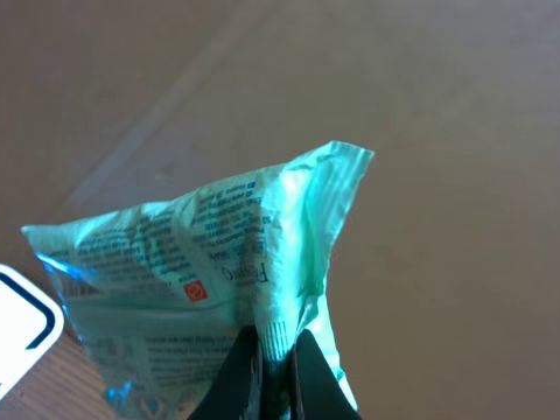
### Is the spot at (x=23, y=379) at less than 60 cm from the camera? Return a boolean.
true

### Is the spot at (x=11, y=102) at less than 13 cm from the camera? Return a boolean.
false

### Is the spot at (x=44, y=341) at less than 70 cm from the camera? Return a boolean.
true

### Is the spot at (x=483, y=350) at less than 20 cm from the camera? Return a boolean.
false

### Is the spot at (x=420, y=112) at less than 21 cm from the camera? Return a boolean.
false

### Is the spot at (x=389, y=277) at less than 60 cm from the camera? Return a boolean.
true

